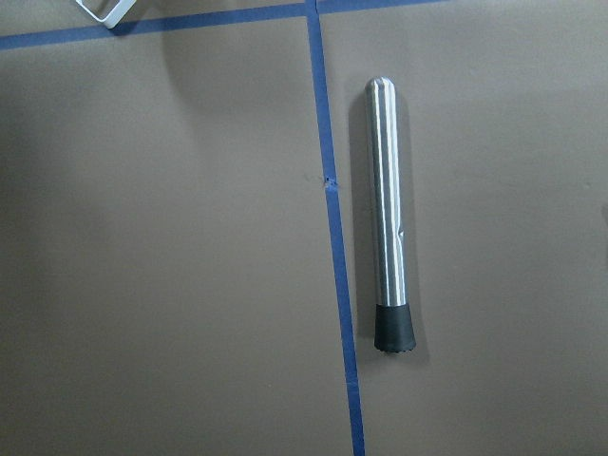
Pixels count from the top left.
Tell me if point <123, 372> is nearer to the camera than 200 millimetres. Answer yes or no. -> no
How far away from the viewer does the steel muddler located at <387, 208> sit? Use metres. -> I'd estimate 0.336 metres.
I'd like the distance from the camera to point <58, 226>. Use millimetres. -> The depth is 345 millimetres.
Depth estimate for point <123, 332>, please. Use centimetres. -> Roughly 35.4 centimetres.
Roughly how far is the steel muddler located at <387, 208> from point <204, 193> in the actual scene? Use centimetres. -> They're about 14.2 centimetres apart.
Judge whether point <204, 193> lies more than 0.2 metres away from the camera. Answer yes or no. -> yes
